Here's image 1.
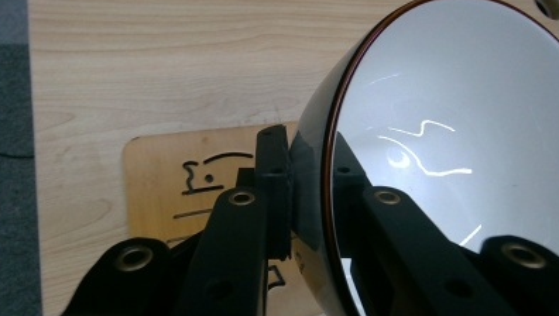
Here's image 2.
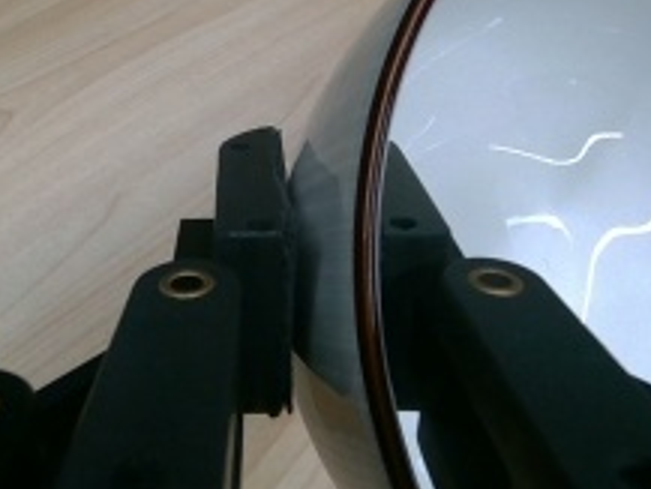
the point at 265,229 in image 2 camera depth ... 8.9 cm.
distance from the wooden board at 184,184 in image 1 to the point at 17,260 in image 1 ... 77.9 cm.
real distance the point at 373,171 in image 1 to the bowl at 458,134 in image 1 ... 5.0 cm.
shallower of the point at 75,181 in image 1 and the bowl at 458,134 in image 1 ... The bowl at 458,134 in image 1.
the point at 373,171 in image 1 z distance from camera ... 15.6 cm.
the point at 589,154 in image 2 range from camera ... 16.6 cm.
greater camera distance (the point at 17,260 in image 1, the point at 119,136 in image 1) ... The point at 17,260 in image 1.
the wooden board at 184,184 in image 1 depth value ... 21.0 cm.
